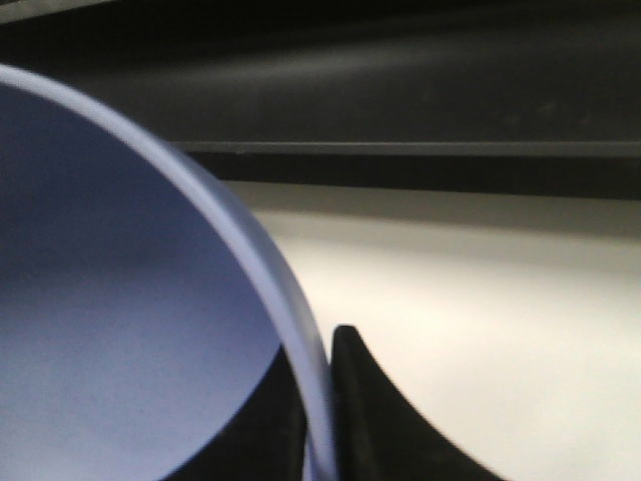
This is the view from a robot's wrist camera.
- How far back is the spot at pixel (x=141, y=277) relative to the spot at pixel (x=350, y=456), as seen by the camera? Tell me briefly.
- Roughly 77 mm.
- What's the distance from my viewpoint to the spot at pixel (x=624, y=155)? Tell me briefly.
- Somewhere near 229 mm.
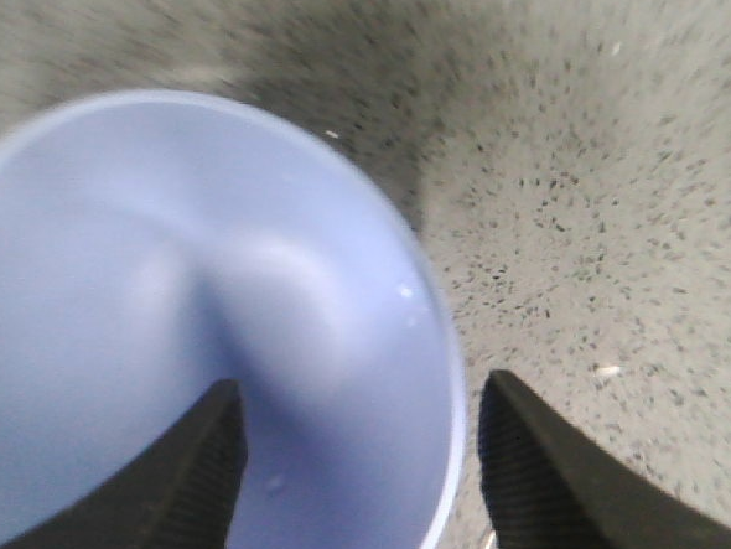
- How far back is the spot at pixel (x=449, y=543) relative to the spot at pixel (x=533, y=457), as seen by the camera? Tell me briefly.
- Roughly 124 mm.
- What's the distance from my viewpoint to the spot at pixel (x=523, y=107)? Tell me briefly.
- Somewhere near 198 mm.
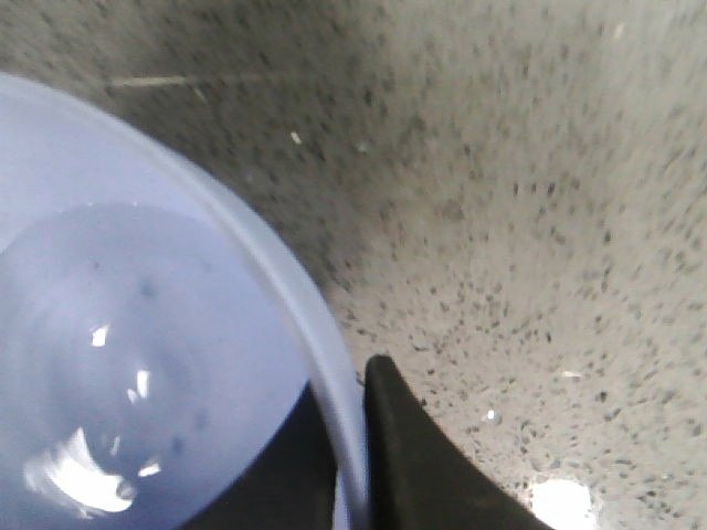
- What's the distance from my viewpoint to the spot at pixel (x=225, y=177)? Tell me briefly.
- Somewhere near 165 mm.
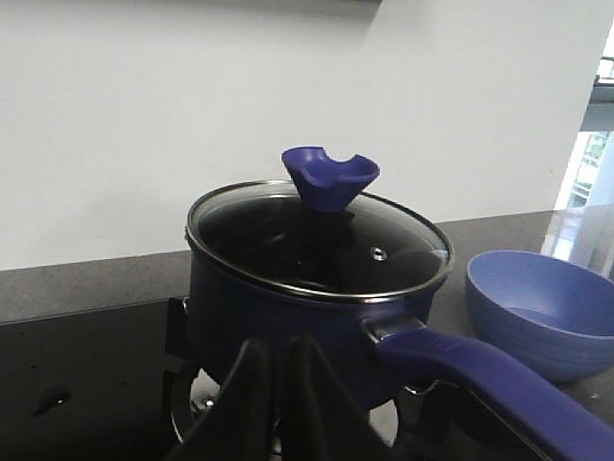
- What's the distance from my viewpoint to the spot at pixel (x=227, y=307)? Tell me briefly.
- Somewhere near 333 mm.
